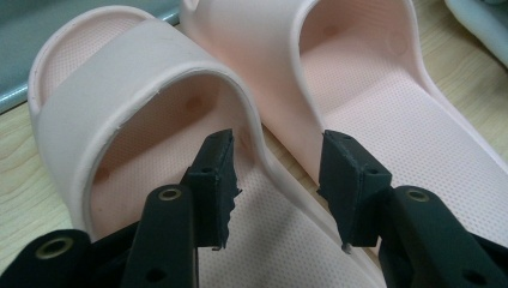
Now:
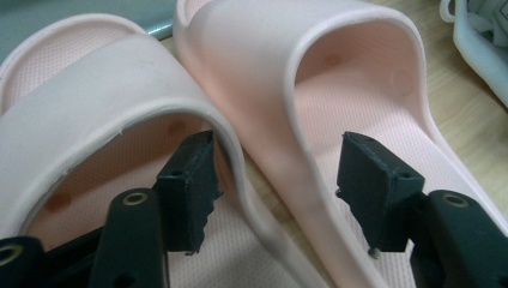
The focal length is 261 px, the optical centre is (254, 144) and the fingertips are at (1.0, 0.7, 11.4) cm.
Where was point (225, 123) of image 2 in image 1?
[242, 86]
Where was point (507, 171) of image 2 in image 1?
[503, 118]
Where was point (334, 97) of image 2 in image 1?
[336, 65]
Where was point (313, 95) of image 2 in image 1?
[316, 63]
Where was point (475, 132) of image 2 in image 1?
[471, 86]
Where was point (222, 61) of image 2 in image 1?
[231, 37]
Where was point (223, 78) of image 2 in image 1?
[233, 52]
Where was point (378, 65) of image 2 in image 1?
[374, 29]
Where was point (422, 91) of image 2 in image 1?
[416, 49]
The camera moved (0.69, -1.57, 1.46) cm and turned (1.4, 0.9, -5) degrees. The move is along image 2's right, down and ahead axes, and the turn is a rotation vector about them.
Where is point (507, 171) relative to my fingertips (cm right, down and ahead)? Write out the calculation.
Match in image 1: (503, 118)
Lens distortion: small
With the camera's turn undone = (503, 118) rotated by (-1.4, -0.9, 5) degrees = (496, 146)
Shift in y = 146 - 171 = -25 px
Pixels from centre = 146 - 144 = 2 px
Depth = (focal length * move down - pixels from centre * move ahead) / shift = (261 * (-1.57) - 2 * 1.46) / (-25) = (-409.77 - 2.92) / (-25) = -412.69 / (-25) = 16.5 cm
Right of the camera: about 16.2 cm
Down from the camera: about 1.7 cm
From the fingertips = (right, down, depth) - fingertips = (16.2, 1.7, 16.5) - (1.0, 0.7, 11.4) = (15.2, 1.0, 5.1) cm
Is that point where the fingertips would close? no
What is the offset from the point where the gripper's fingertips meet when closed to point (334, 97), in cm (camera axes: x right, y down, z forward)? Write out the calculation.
Match in image 1: (336, 65)
Lens distortion: small
With the camera's turn undone = (336, 65) rotated by (-1.4, -0.9, 5) degrees = (337, 79)
Shift in y = 79 - 97 = -18 px
Pixels from centre = 79 - 144 = -65 px
Depth = (focal length * move down - pixels from centre * move ahead) / shift = (261 * (-1.57) - (-65) * 1.46) / (-18) = (-409.77 - (-94.9)) / (-18) = -314.87 / (-18) = 17.5 cm
Right of the camera = (x - centre x) * depth / focal length = (334 - 254) * 17.5 / 261 = 5.4 cm
Down from the camera = (y - centre y) * depth / focal length = (97 - 144) * 17.5 / 261 = -3.2 cm
From the fingertips = (right, down, depth) - fingertips = (5.4, -3.2, 17.5) - (1.0, 0.7, 11.4) = (4.4, -3.9, 6.1) cm
Is that point where the fingertips would close? no
